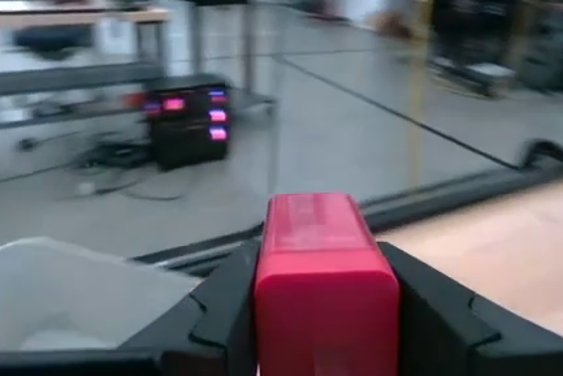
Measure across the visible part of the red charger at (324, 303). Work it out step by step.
True span ≈ 2.7 cm
Opposite edges: (255, 303), (398, 303)
Apparent span = 398 - 255 = 143 px
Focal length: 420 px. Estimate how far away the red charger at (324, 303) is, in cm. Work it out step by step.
Distance from the camera = focal length × true span / apparent span = 420 × 2.7 / 143 = 7.9 cm
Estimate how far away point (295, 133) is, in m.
3.03
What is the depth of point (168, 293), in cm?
28.0
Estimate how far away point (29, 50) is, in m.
2.92
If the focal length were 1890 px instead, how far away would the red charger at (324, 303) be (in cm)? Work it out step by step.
Distance from the camera = focal length × true span / apparent span = 1890 × 2.7 / 143 = 35.7 cm
